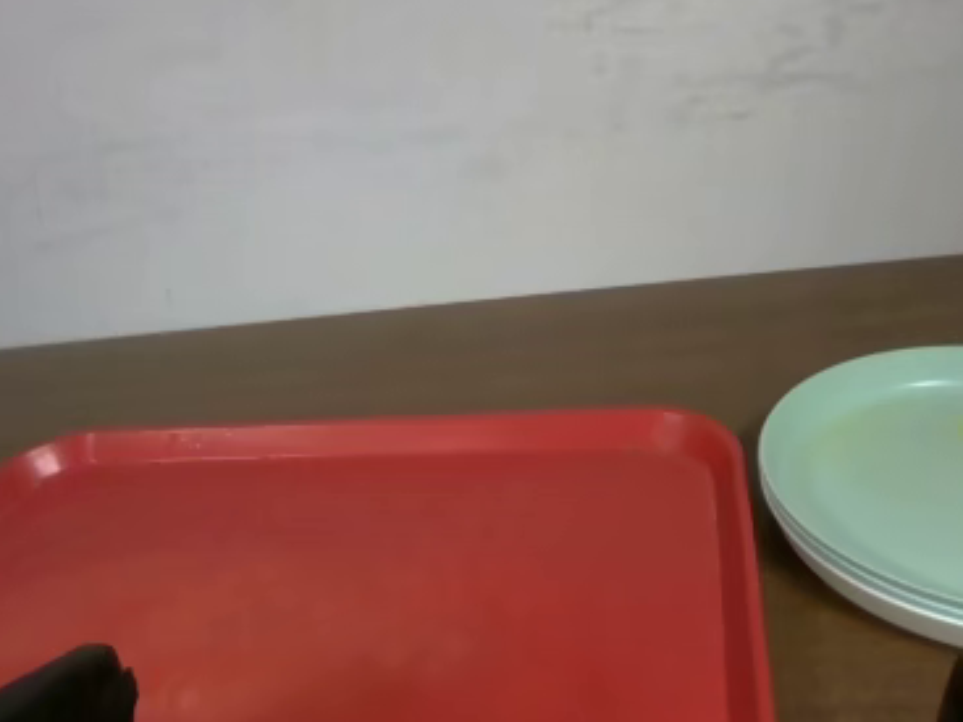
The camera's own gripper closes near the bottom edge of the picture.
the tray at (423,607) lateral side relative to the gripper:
left
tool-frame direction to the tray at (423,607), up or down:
down
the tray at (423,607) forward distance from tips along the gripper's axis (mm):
213
